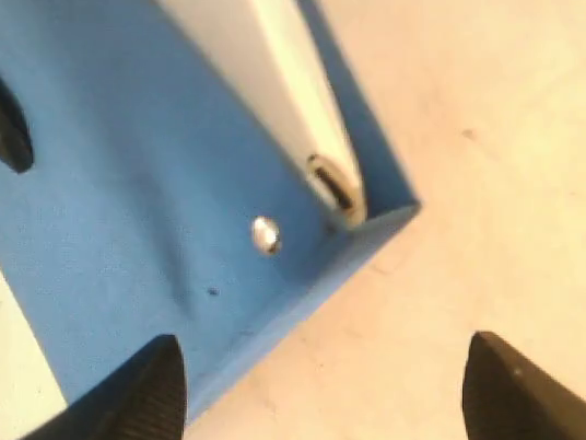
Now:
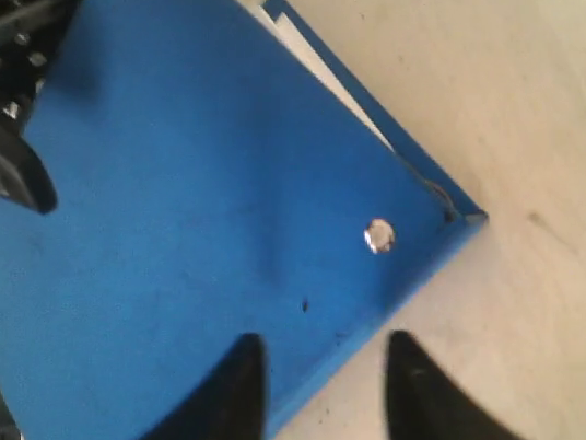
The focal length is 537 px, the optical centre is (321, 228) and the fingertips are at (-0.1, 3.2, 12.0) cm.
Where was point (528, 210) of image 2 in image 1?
[464, 127]
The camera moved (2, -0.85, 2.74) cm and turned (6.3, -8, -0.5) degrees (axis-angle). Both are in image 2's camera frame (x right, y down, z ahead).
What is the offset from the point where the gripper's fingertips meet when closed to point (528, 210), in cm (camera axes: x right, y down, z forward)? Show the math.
Same point in image 1: (464, 127)
Lens distortion: small
Without the rotation = (464, 127) rotated by (-6.3, 8, 0.5) degrees = (546, 185)
Shift in y = 185 - 210 = -25 px
Pixels from centre = 185 - 228 = -43 px
Depth = (focal length * move down - pixels from centre * move ahead) / shift = (537 * (-0.85) - (-43) * 2.74) / (-25) = (-456.45 - (-117.82)) / (-25) = -338.63 / (-25) = 13.5 cm
Right of the camera = (x - centre x) * depth / focal length = (528 - 321) * 13.5 / 537 = 5.2 cm
Down from the camera = (y - centre y) * depth / focal length = (210 - 228) * 13.5 / 537 = -0.5 cm
From the fingertips = (right, down, depth) - fingertips = (5.2, -0.5, 13.5) - (-0.1, 3.2, 12.0) = (5.3, -3.7, 1.5) cm
Between the fingers? no
